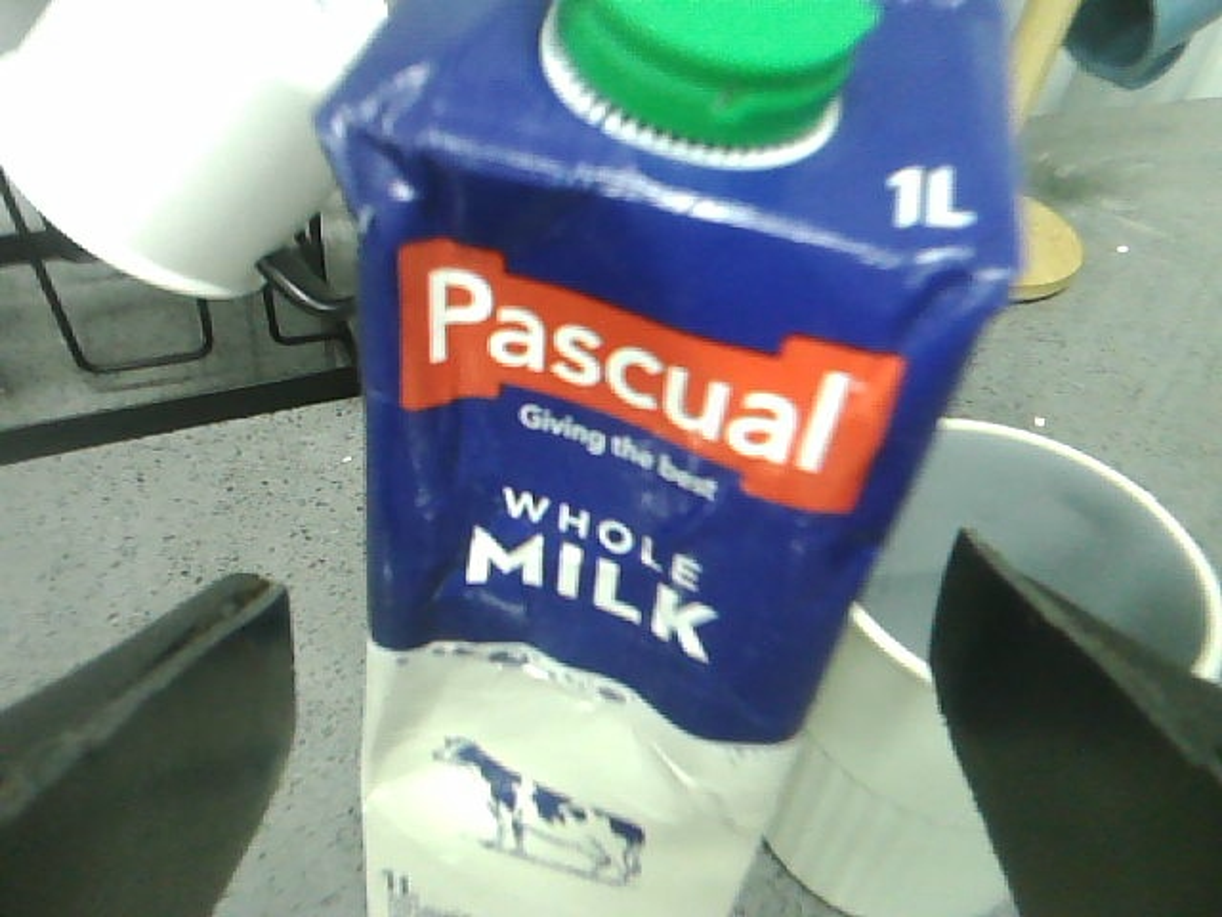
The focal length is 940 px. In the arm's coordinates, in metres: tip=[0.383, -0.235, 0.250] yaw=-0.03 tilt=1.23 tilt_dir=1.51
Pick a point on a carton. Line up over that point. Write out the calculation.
Carton: at (652, 476)
Spot straight below the gripper: (567, 875)
Gap right in the picture: about 0.001 m
Gap up in the picture: about 0.007 m
Picture right, in the arm's axes = (cos(yaw), sin(yaw)) = (cos(-0.03), sin(-0.03)) = (1.000, -0.030)
Picture up, in the arm's axes = (-sin(yaw), cos(yaw)) = (0.030, 1.000)
Move = gap right * picture right + gap up * picture up = 0.001 * (1.000, -0.030) + 0.007 * (0.030, 1.000) = (0.001, 0.007) m
Target = tip + move = (0.383, -0.235) + (0.001, 0.007) = (0.384, -0.228) m
Length of the move = sqrt(0.001^2 + 0.007^2) = 0.007 m
Lined up before moving (within 0.02 m)? 0.007 < 0.02, so yes
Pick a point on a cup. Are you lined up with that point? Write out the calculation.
Cup: at (883, 784)
Spot straight below the gripper: (567, 875)
Gap right in the picture: about 0.064 m
Gap up in the picture: about 0.032 m
Picture right, in the arm's axes = (cos(yaw), sin(yaw)) = (cos(-0.03), sin(-0.03)) = (1.000, -0.030)
Picture up, in the arm's axes = (-sin(yaw), cos(yaw)) = (0.030, 1.000)
Move = gap right * picture right + gap up * picture up = 0.064 * (1.000, -0.030) + 0.032 * (0.030, 1.000) = (0.065, 0.030) m
Target = tip + move = (0.383, -0.235) + (0.065, 0.030) = (0.448, -0.205) m
Length of the move = sqrt(0.065^2 + 0.030^2) = 0.072 m
Lined up (within 0.02 m)? 0.072 >= 0.02, so no
